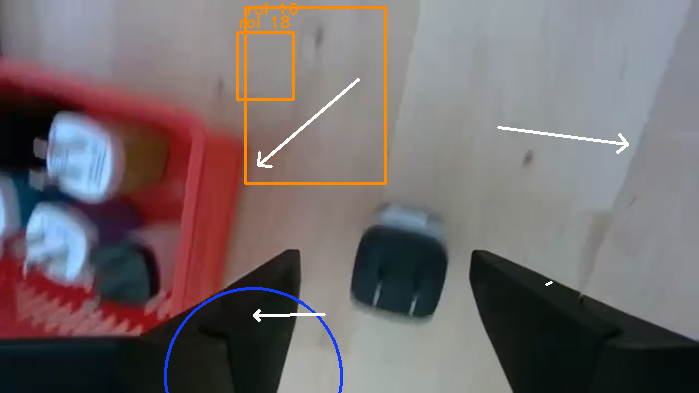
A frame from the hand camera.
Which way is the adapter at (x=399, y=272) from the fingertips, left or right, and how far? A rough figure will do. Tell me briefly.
6 millimetres to the right, more or less.
